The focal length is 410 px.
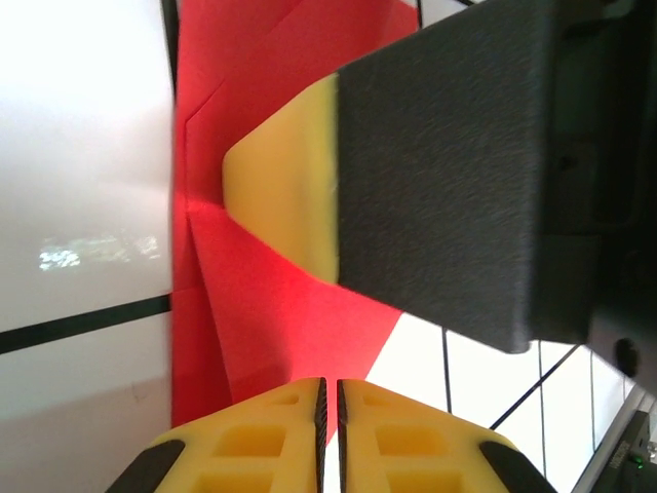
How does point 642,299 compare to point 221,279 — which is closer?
point 642,299

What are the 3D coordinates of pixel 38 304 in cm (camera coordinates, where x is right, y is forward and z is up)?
(-5.4, 7.5, -1.0)

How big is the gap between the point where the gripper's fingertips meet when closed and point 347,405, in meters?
0.02

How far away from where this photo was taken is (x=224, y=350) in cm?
10.1

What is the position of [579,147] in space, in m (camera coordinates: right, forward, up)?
(0.041, 0.066, 0.017)

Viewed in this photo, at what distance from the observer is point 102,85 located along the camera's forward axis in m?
0.08

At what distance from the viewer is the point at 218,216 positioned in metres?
0.10

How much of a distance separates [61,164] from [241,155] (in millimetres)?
34

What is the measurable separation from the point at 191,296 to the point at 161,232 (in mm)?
16

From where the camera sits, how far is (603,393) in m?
0.33

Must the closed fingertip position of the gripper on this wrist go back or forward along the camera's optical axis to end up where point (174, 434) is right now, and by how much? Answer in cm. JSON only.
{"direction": "back", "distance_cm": 2.7}

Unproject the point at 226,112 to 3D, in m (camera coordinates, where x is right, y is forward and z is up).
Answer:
(-0.025, 0.100, 0.034)

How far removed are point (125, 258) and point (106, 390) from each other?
0.091 feet

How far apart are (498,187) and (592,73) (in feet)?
0.08

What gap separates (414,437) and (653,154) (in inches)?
2.40

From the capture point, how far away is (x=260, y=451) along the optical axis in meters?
0.07

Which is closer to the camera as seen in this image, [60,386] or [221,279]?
[60,386]

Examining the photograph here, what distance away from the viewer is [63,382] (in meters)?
0.08

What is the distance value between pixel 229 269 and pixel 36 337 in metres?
0.04

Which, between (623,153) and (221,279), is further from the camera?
(221,279)

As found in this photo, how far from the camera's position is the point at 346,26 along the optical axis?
12.9 centimetres

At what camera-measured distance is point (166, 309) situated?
92 mm

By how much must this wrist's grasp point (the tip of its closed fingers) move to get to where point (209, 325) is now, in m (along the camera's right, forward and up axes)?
(-0.030, 0.005, 0.016)

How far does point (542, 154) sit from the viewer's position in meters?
0.06

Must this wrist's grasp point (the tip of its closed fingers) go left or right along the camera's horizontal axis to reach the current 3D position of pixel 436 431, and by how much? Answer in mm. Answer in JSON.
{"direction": "right", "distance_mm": 17}
